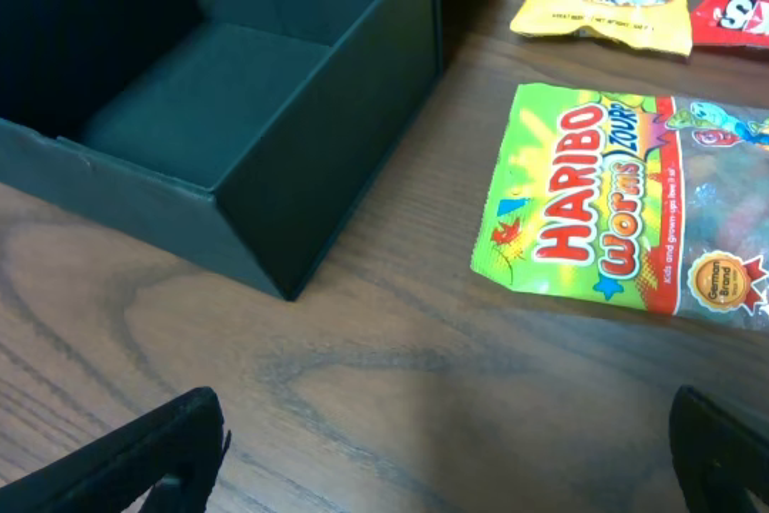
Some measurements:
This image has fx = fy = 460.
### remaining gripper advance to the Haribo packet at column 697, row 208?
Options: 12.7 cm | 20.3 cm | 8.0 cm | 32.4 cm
12.7 cm

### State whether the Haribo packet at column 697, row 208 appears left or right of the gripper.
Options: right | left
right

